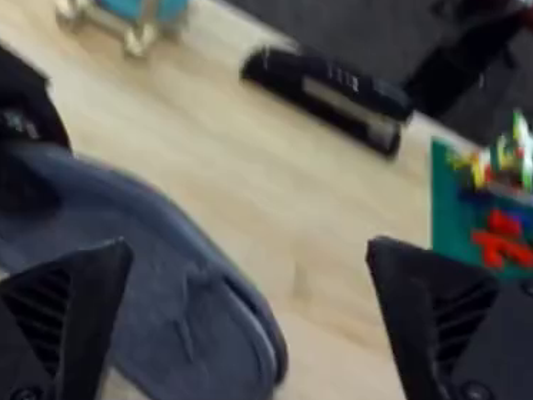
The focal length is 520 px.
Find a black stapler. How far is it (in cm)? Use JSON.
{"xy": [355, 100], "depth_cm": 51.5}
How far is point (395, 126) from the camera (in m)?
0.53
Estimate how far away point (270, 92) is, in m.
0.53
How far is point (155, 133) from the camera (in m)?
0.45
